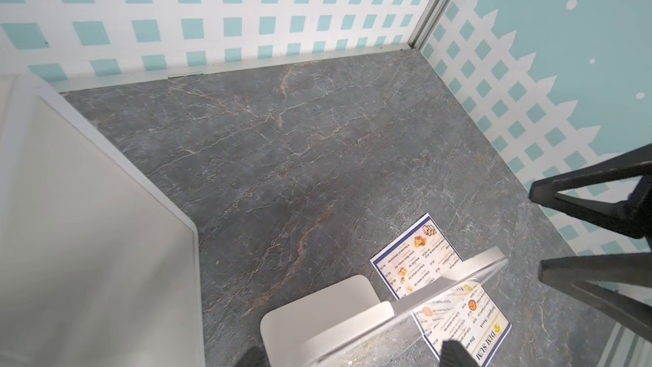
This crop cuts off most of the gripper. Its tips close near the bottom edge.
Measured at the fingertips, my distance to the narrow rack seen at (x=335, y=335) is 4.7 cm.
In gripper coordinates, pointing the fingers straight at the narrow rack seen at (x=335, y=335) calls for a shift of 0.7 cm to the left and 3.0 cm down.
